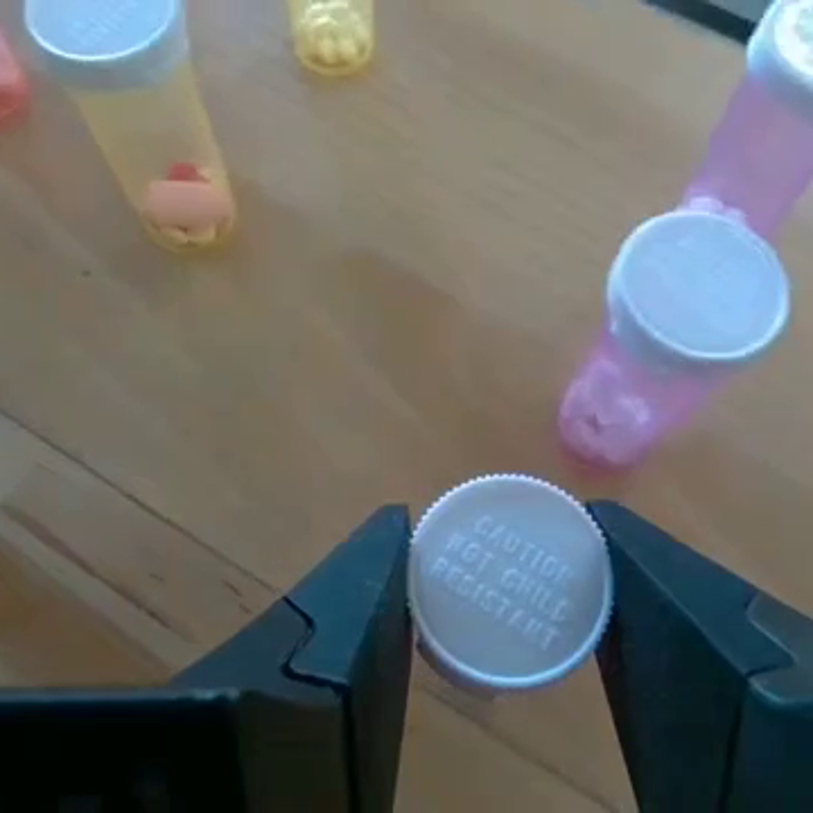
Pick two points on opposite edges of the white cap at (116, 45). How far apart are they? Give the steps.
Real span ≈ 2.5 cm
Edges: (37, 45), (186, 45)
Apparent span = 186 − 37 = 149 px
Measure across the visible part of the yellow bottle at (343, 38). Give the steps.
Real span ≈ 2.2 cm
Edges: (294, 38), (373, 38)
Apparent span = 373 − 294 = 79 px
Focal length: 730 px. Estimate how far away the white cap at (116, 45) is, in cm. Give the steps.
Depth = focal length × real span / apparent span = 730 × 2.5 / 149 = 12.2 cm
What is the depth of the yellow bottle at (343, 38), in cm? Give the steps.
Depth = focal length × real span / apparent span = 730 × 2.2 / 79 = 20.3 cm
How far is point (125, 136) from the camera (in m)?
0.14
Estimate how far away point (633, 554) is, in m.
0.09
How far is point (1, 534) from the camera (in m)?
0.30
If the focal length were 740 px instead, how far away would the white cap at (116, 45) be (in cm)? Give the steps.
Depth = focal length × real span / apparent span = 740 × 2.5 / 149 = 12.4 cm
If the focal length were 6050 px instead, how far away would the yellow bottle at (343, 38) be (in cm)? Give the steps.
Depth = focal length × real span / apparent span = 6050 × 2.2 / 79 = 168.5 cm
